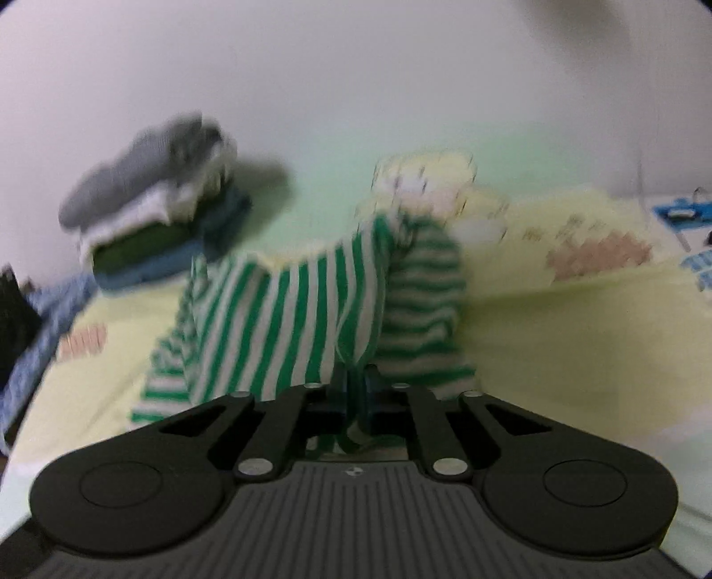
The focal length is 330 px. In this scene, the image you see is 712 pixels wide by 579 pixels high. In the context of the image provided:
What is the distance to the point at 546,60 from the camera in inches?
15.28

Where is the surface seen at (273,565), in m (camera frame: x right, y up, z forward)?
(-0.011, -0.039, 0.033)

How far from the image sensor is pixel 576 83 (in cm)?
40.3

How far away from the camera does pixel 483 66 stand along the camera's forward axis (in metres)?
0.415

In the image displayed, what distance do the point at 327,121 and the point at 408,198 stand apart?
0.708 ft

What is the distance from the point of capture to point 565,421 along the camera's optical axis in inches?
5.79

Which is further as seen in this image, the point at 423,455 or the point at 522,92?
the point at 522,92

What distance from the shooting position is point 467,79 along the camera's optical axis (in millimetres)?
434

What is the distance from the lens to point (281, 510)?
45 mm

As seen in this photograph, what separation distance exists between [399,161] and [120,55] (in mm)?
554

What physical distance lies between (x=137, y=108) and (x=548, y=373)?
0.689 meters

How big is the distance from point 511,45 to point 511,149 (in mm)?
188

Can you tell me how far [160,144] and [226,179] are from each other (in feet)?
0.415

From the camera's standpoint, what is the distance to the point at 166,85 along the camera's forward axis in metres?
0.418

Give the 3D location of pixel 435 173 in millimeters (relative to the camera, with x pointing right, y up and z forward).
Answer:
(118, 164, 441)

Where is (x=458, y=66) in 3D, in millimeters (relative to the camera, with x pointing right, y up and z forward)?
(169, 355, 421)

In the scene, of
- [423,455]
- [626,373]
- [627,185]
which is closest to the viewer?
[423,455]

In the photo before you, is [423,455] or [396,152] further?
[396,152]

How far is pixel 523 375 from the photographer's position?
0.179 meters

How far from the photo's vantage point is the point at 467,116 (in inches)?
18.69

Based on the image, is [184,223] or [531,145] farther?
[531,145]

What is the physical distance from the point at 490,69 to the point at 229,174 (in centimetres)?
44.6

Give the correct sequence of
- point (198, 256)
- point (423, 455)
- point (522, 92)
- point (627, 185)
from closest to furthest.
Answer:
point (423, 455) → point (198, 256) → point (522, 92) → point (627, 185)
